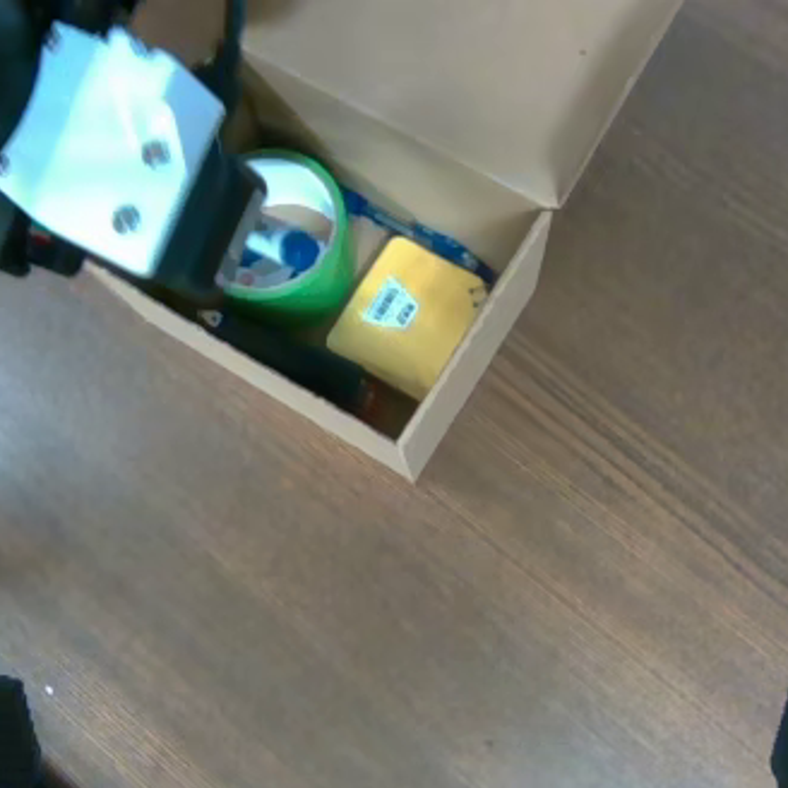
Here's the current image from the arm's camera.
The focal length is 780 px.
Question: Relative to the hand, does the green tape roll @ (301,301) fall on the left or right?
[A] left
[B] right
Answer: [A] left

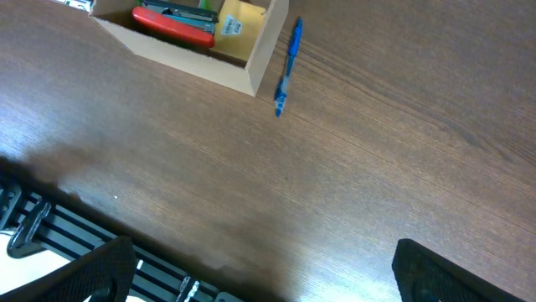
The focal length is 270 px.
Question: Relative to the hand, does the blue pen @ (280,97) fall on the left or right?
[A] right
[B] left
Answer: [A] right

